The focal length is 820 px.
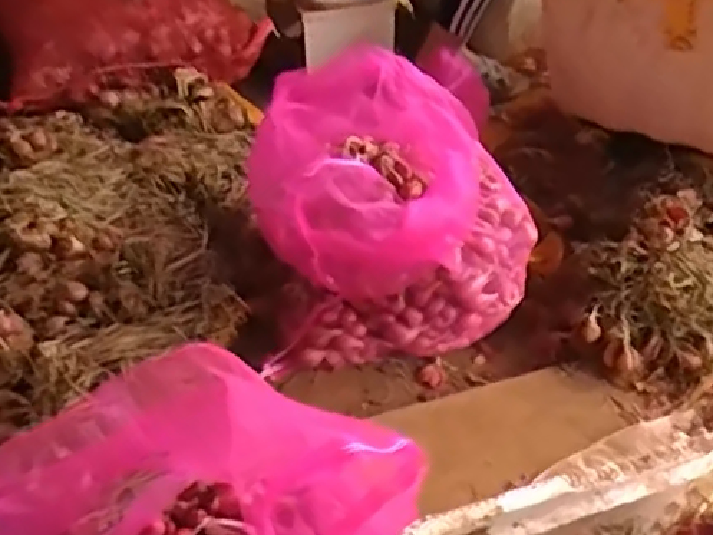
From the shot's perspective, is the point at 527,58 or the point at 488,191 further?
the point at 527,58

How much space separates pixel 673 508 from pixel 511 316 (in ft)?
2.16

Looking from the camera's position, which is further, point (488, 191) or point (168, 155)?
point (168, 155)

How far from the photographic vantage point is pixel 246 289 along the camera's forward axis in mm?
1233

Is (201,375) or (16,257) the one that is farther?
(16,257)

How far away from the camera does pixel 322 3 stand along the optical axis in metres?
1.50

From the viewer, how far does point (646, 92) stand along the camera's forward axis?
135.3cm

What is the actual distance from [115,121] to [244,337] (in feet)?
1.43

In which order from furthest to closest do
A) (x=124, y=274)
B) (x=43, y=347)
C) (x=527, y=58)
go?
(x=527, y=58), (x=124, y=274), (x=43, y=347)

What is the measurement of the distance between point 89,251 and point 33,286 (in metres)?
0.08

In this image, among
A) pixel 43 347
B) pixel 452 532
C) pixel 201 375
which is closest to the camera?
pixel 452 532

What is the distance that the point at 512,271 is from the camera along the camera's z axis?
1071 mm

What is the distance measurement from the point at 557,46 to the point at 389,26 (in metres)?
0.34

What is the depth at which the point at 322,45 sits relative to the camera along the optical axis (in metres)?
1.59

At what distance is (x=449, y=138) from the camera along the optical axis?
3.295 ft

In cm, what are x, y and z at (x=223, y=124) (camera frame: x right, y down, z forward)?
(-21.2, -22.8, 133.3)

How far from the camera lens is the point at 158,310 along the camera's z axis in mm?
1074

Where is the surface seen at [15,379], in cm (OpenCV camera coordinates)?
(-40.2, 13.3, 98.4)

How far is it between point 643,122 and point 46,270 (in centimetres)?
97.9

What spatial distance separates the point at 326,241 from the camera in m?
0.98

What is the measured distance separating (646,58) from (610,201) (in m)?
0.24

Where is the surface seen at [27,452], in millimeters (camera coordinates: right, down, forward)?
(-271, 154, 685)

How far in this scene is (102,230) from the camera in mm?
1094
